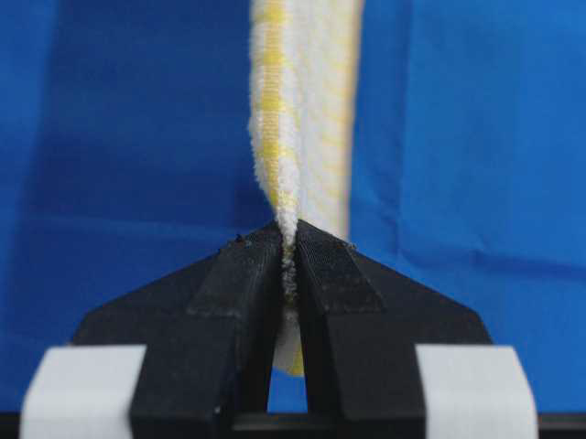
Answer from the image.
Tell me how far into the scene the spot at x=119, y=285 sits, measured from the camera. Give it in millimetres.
274

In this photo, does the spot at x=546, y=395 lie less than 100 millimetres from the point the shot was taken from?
No.

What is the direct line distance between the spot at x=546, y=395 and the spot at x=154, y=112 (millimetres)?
238

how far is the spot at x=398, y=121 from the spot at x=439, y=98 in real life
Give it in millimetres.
25

